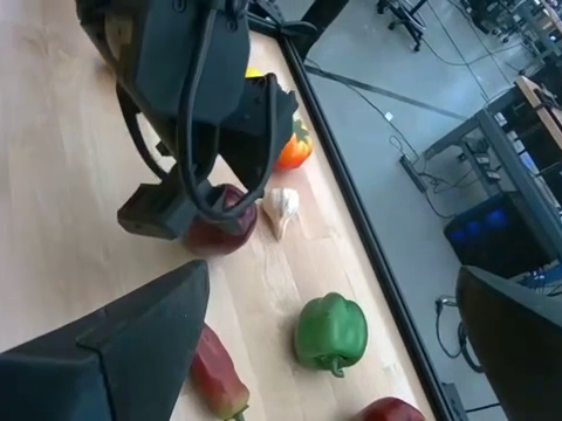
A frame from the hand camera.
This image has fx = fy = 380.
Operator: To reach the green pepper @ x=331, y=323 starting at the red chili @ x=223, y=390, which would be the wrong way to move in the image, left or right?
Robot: Left
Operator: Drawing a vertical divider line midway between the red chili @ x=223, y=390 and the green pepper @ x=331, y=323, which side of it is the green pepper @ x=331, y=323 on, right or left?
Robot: Right
